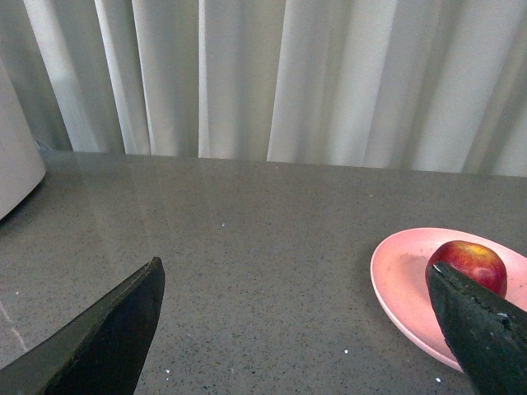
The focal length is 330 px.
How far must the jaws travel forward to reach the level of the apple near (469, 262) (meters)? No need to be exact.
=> 0.19
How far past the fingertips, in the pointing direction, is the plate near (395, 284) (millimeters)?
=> 231
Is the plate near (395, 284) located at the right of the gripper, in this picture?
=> yes
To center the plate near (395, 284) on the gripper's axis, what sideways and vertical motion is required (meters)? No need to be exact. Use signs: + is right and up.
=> 0.16, -0.23
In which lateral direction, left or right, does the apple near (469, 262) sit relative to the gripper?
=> right
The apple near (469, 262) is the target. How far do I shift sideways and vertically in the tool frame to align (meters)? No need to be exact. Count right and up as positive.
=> 0.21, -0.16
